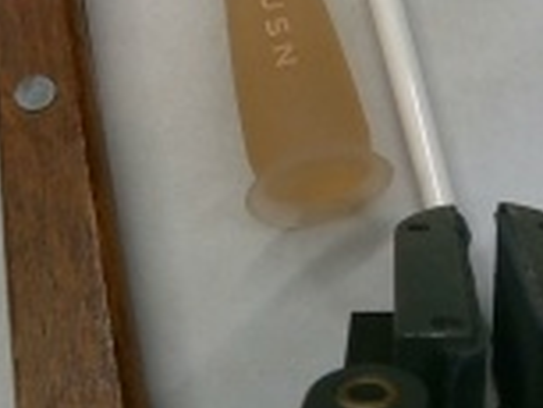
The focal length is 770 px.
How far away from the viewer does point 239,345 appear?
0.113 metres

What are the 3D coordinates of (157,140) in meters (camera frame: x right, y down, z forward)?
(-0.017, -0.010, 0.129)

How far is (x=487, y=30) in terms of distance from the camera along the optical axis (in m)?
0.130

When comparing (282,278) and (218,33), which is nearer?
(282,278)

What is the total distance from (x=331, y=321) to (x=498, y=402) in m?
0.031

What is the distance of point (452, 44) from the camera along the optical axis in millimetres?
130

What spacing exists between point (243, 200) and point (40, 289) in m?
0.031

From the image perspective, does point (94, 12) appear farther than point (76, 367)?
Yes

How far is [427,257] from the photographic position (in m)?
0.086

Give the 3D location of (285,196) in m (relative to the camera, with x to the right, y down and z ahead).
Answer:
(0.002, -0.001, 0.110)

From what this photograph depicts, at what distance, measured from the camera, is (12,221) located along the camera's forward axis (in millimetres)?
115

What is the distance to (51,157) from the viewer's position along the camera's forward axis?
0.387 feet

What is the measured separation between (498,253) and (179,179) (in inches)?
2.17

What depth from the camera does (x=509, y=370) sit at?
85 millimetres

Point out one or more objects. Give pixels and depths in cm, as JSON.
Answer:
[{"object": "wood-handled knife", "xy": [44, 147], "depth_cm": 11.9}, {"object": "amber soft-handled utensil", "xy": [275, 23], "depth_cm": 11.4}, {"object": "white stick", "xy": [381, 5], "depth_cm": 13.3}]

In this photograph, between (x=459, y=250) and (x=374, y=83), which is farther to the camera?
(x=374, y=83)

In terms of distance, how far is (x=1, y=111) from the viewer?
0.122 m

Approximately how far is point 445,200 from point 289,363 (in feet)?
0.111
